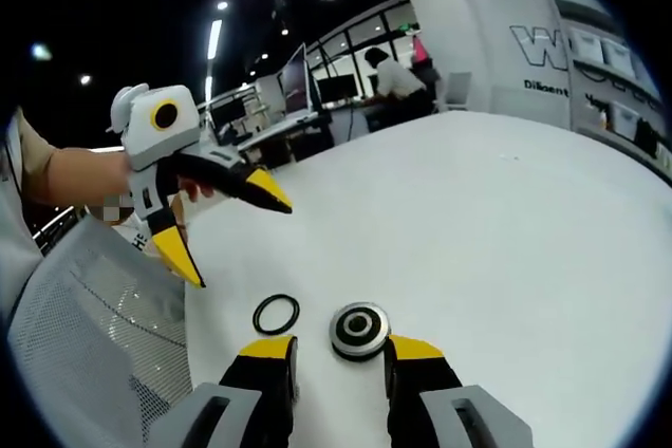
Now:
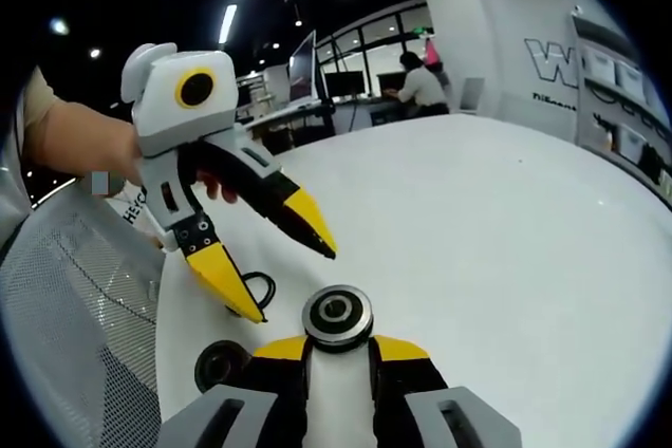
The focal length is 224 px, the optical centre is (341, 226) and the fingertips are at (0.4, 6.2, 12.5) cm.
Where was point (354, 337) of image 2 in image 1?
[375, 347]
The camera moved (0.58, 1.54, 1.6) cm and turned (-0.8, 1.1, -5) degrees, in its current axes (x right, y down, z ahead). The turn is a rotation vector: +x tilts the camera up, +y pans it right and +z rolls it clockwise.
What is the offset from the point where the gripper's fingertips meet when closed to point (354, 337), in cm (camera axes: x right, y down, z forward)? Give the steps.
Match in image 1: (375, 347)
Lens distortion: too large to triangulate
Depth by eye ~ 11.2 cm
Right of the camera ~ 0.7 cm
Down from the camera ~ 6.1 cm
From the fingertips = (right, down, depth) - fingertips = (0.7, 6.1, 11.2) - (0.4, 6.2, 12.5) = (0.3, -0.1, -1.3) cm
If I closed now, would that point be between the fingertips? yes
